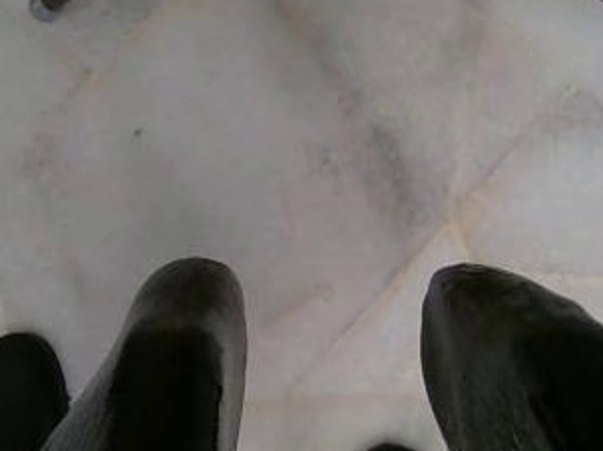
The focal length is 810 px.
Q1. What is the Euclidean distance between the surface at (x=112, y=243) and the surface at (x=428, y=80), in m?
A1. The distance is about 0.299 m.

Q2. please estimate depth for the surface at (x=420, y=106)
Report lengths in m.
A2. Roughly 0.679 m.

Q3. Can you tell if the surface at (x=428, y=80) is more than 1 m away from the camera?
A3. no

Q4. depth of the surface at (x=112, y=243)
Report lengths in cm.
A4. It's 68.1 cm away.

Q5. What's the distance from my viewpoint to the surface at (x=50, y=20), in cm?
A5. About 71.8 cm from the camera.

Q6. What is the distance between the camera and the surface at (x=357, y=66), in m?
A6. The surface at (x=357, y=66) sits about 0.688 m away.

